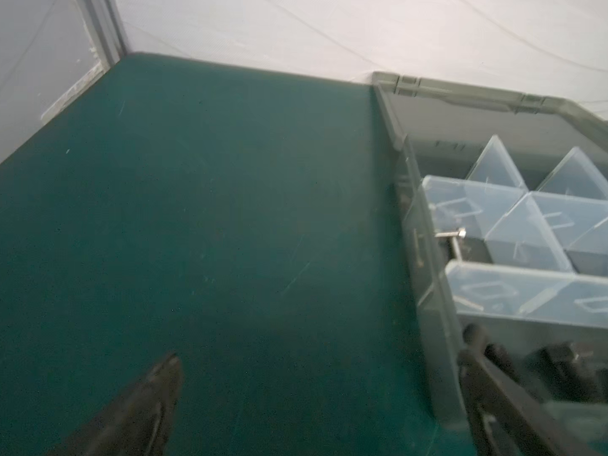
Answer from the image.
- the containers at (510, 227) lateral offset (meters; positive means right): +0.140
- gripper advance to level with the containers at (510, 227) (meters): 0.114
